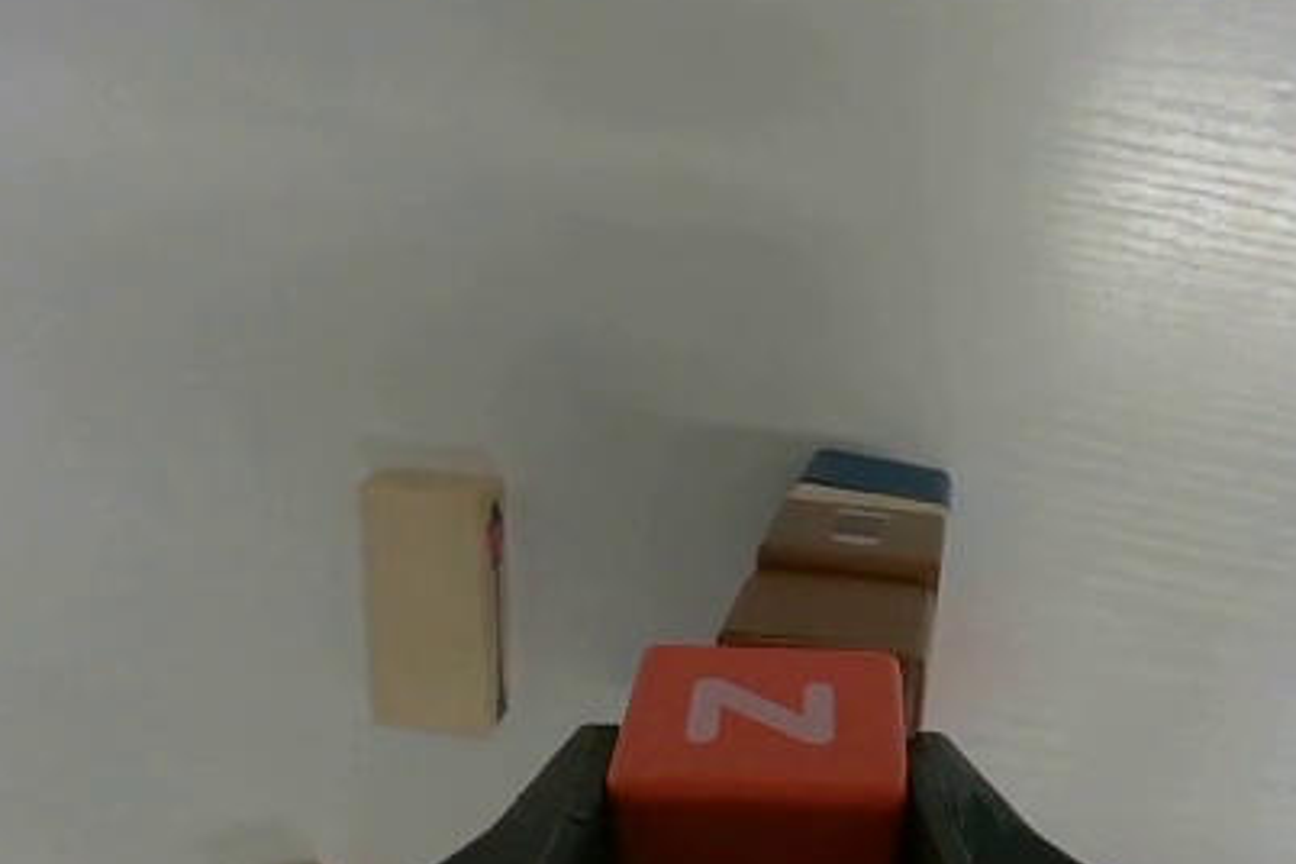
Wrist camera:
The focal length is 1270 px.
If you faced the camera, which of your ears, right or left, would be nearer to the brown block @ x=859, y=536?
left
If a strip of tape covers one side edge of the picture far enough to hide the red-orange cube @ x=756, y=772 but not the pale wood block @ x=427, y=520, which edge is it on: left or right?
right
Suppose the image is rotated so its left edge becomes the top edge. Would the pale wood block @ x=427, y=520 be below or above the brown block @ x=859, y=536?
above
In a re-render with exponential distance fog, which would show weaker contrast, the red-orange cube @ x=756, y=772 or the pale wood block @ x=427, y=520?
the pale wood block
With depth measured from the camera, does `depth(the red-orange cube @ x=756, y=772) > depth(the brown block @ x=859, y=536)` hold?
no
